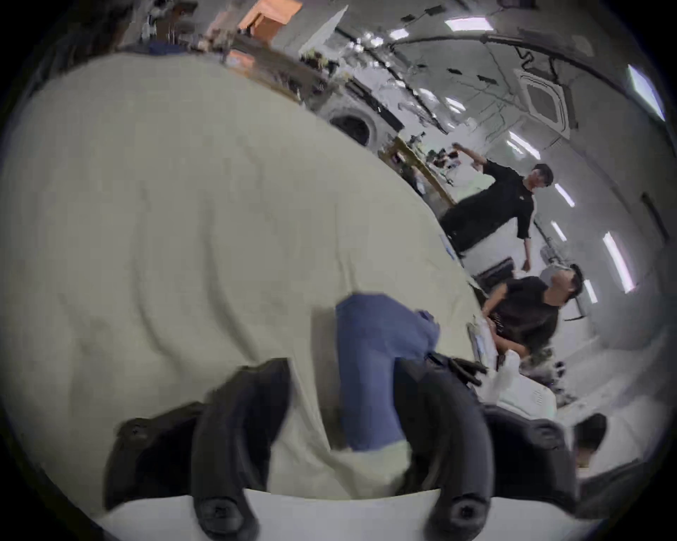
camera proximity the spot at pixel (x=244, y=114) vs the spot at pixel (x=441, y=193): spot at pixel (x=244, y=114)
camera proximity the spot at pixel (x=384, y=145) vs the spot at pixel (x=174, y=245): spot at pixel (x=174, y=245)
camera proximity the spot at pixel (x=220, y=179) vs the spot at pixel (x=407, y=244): spot at pixel (x=220, y=179)
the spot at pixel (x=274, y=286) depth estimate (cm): 17.8
